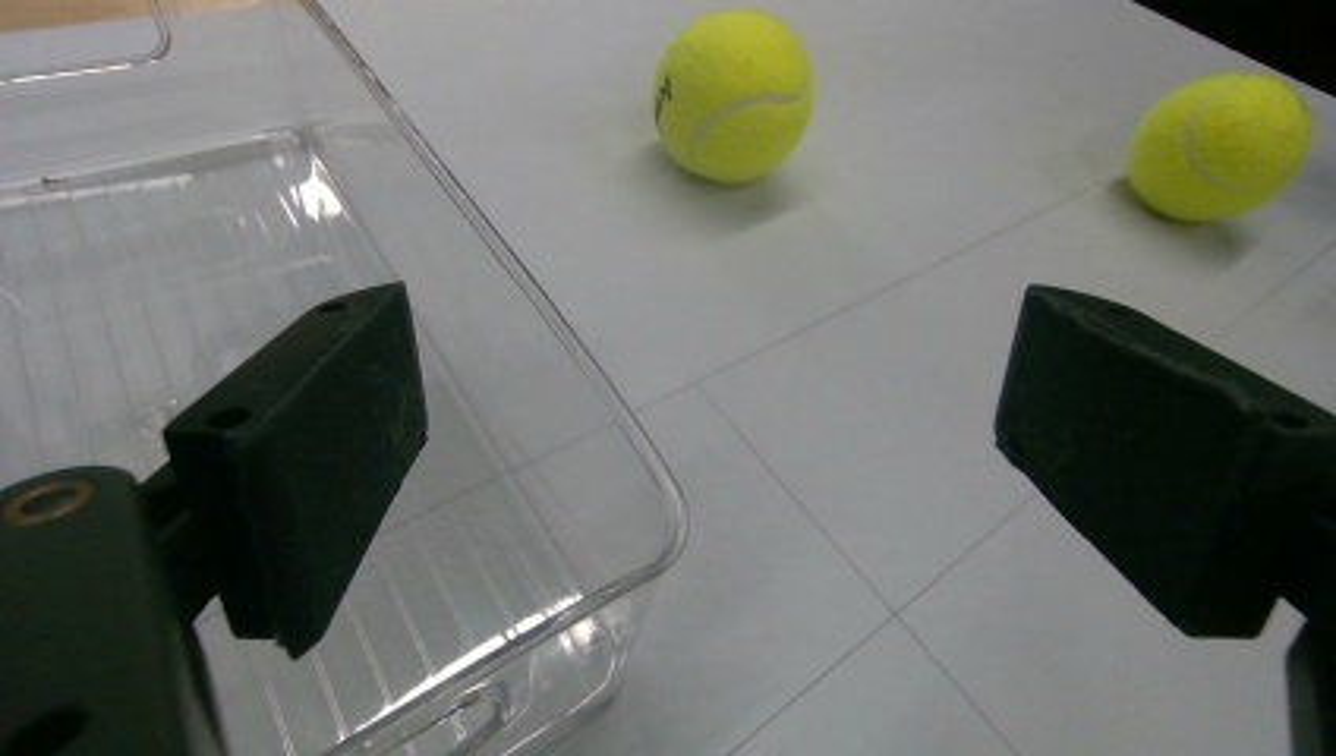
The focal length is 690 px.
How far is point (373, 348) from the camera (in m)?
0.08
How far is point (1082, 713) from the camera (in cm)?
17.9
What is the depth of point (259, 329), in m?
0.21
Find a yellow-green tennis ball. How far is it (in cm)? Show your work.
Position in the image: (1220, 137)
Opposite edges: (1188, 87), (1249, 208)
Size in the image = √((1249 − 1188)² + (208 − 87)²) = 136 px
True size ≈ 6.2 cm
Depth = focal length × true size ÷ size in the image = 690 × 6.2 ÷ 136 = 31.5 cm
